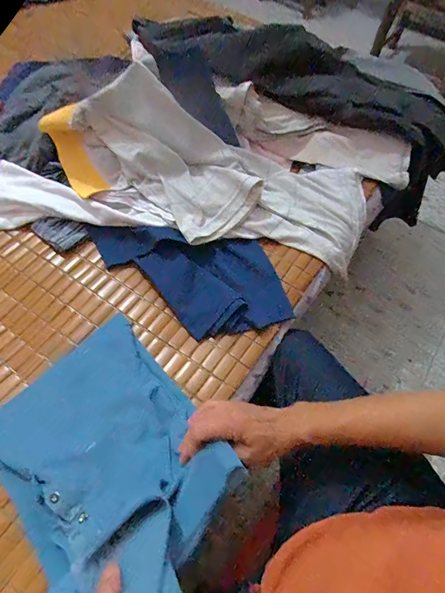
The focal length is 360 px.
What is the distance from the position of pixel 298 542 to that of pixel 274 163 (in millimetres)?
622

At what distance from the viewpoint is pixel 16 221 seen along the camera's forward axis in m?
0.66

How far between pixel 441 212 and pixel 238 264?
1003 mm

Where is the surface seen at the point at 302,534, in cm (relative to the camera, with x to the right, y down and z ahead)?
(8.2, 24.2, 37.1)

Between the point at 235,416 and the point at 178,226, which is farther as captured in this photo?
the point at 178,226

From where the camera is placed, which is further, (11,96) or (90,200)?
(11,96)

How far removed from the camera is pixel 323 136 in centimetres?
73.3

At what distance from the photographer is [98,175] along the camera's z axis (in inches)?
26.05

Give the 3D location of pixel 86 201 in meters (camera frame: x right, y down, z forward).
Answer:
(-0.234, -0.164, 0.627)

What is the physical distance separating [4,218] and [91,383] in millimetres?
356

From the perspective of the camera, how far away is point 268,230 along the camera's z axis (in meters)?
0.65

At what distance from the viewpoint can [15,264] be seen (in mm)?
628

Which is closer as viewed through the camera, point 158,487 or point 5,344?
point 158,487

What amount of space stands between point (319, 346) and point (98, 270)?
396mm

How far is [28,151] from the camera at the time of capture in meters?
0.70

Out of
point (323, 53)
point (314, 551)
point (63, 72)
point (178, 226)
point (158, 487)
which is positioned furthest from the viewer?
point (63, 72)

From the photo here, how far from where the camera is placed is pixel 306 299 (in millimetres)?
630

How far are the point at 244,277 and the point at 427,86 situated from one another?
61.6cm

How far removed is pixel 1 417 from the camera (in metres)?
0.50

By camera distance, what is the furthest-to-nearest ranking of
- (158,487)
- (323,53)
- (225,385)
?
(323,53) > (225,385) > (158,487)

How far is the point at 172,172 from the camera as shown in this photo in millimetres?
637

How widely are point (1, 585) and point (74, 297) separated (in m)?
0.37

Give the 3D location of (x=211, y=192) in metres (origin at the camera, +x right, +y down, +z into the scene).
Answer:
(-0.020, -0.184, 0.645)
